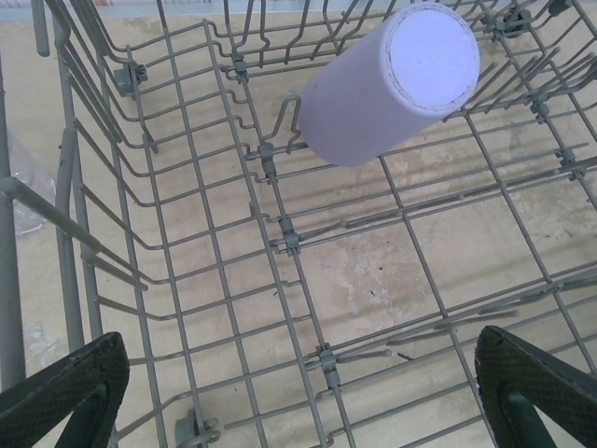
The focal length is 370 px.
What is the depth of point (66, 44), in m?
0.199
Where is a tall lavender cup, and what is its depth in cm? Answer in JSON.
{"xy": [411, 72], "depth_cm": 19.3}
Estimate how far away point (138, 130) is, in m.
0.375
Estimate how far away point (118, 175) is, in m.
0.257
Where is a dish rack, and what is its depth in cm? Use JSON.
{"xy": [281, 240], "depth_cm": 31.0}
